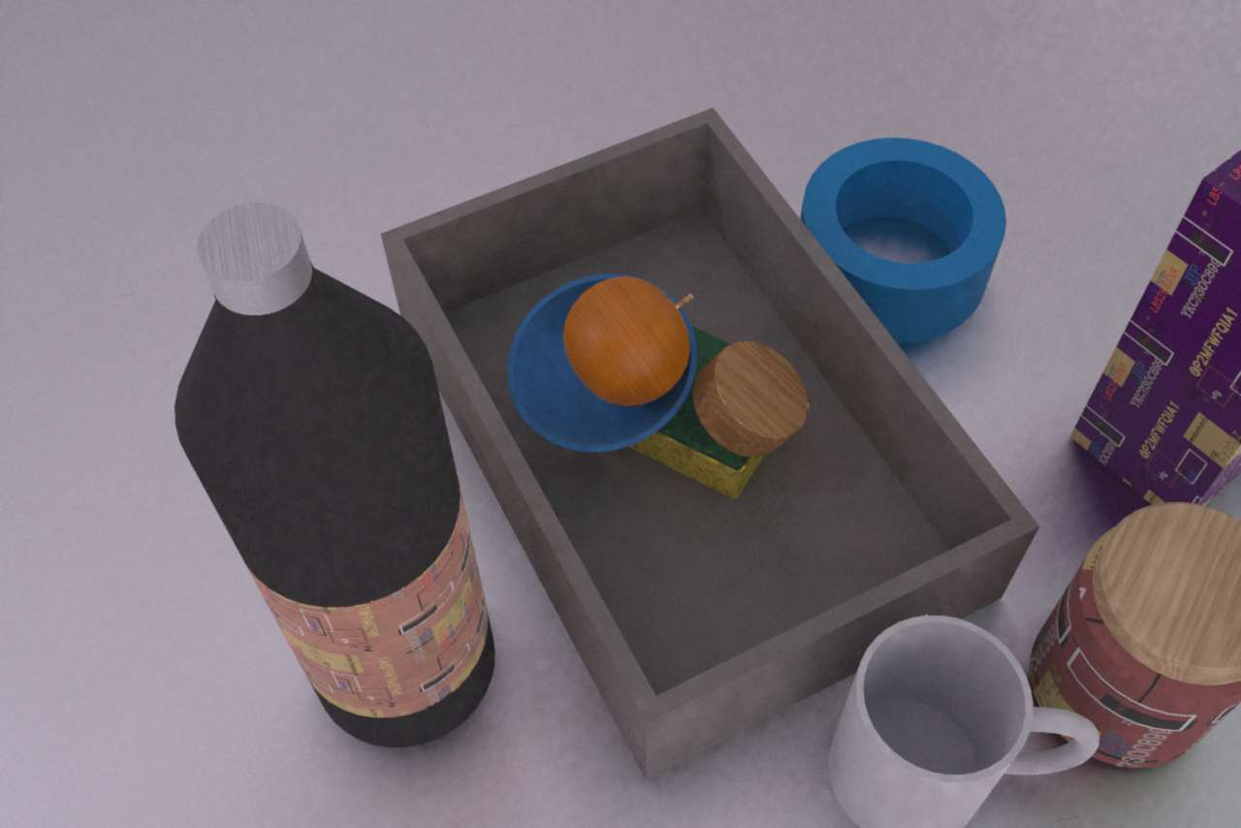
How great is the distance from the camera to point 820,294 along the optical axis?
27.22 inches

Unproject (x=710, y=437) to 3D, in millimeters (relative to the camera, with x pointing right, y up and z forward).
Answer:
(45, -12, 668)

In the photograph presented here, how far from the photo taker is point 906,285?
2.325ft

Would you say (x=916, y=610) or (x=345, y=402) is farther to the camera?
(x=916, y=610)

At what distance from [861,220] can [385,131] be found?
30.4cm

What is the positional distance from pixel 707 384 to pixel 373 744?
9.13 inches

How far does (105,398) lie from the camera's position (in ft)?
2.400

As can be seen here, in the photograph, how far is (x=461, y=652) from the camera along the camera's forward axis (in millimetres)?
576

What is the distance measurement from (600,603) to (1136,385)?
0.285m

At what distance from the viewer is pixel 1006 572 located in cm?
63.0

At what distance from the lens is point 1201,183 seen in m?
0.547

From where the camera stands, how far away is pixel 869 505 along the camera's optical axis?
2.254 feet

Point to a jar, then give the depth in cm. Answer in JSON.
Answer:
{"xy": [1148, 634], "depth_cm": 53.0}

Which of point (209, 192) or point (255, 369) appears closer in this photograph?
point (255, 369)

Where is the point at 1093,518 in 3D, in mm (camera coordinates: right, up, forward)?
(244, -54, 685)

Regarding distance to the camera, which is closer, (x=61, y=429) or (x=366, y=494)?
(x=366, y=494)

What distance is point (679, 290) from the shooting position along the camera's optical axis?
0.765 m

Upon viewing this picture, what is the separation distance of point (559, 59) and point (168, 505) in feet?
1.275
